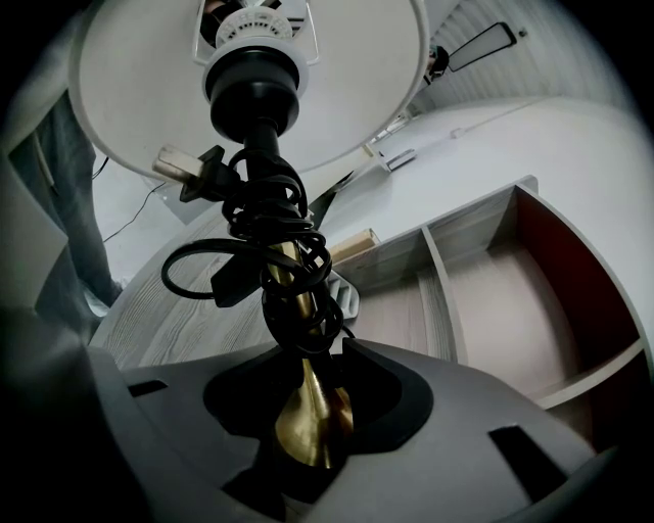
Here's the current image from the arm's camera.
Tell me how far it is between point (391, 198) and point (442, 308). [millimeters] about 669 mm
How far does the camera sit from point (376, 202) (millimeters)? about 852 mm
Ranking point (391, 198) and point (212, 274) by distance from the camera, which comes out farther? point (391, 198)
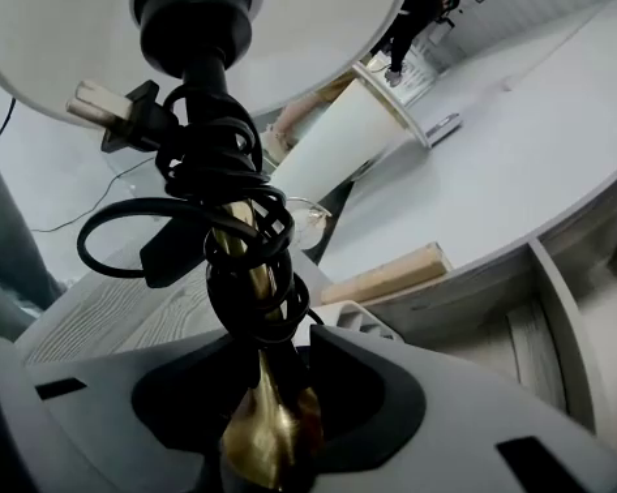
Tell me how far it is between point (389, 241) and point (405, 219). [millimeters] about 111 mm
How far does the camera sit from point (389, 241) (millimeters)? about 662 mm
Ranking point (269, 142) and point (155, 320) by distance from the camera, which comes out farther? point (269, 142)
